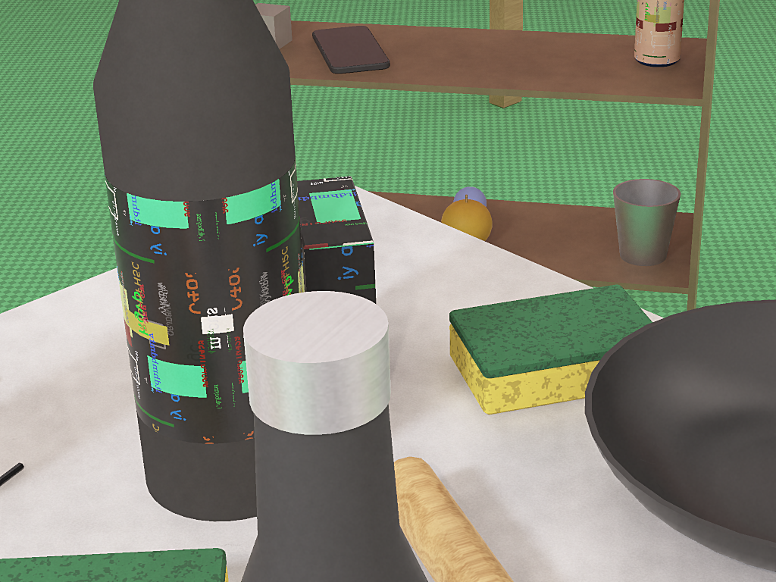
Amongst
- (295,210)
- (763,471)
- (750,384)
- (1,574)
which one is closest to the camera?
(1,574)

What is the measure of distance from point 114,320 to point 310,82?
95.4 centimetres

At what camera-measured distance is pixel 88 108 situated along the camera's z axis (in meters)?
2.965

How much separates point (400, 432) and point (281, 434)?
38.2 centimetres

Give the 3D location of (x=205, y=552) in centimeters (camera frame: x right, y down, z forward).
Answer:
(-6.9, 9.9, 55.6)

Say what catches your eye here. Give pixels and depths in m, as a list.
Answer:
- sponge (539, 345): 0.694 m

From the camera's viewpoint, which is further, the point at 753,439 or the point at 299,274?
the point at 753,439

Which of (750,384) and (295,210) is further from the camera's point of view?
(750,384)

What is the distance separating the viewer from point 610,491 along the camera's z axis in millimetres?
635

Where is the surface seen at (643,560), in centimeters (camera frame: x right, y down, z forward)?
(10.3, 10.9, 59.4)

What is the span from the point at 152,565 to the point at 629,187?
1.310 meters

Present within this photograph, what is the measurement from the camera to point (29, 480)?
0.657 m

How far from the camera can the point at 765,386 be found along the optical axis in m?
0.681

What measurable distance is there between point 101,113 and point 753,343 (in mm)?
323

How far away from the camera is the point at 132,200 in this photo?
22.12 inches

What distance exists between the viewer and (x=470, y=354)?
698 mm

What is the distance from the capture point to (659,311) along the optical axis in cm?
216.0

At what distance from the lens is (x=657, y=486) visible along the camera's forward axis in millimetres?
618
